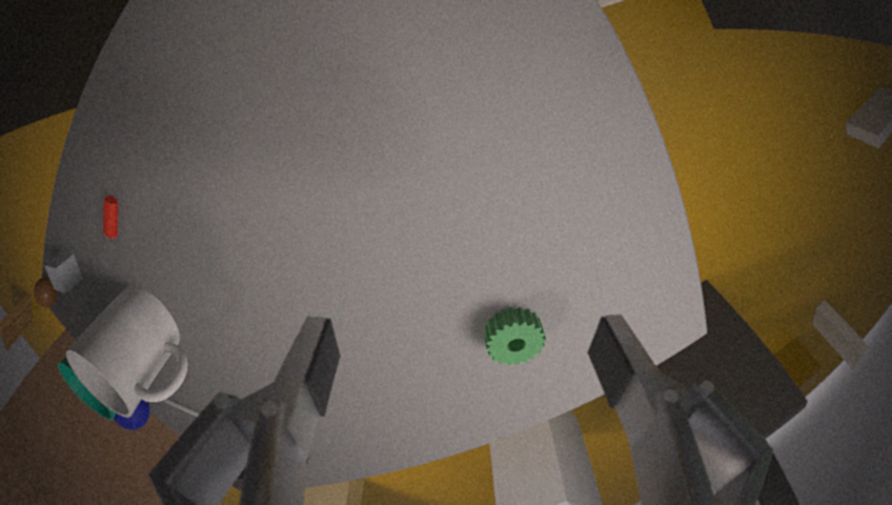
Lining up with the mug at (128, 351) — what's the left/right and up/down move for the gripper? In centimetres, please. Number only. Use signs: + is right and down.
(-27.2, 8.6)
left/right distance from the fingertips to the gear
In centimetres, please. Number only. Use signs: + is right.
3.9
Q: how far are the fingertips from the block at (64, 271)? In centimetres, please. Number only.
42.7
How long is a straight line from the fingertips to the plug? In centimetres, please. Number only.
30.4
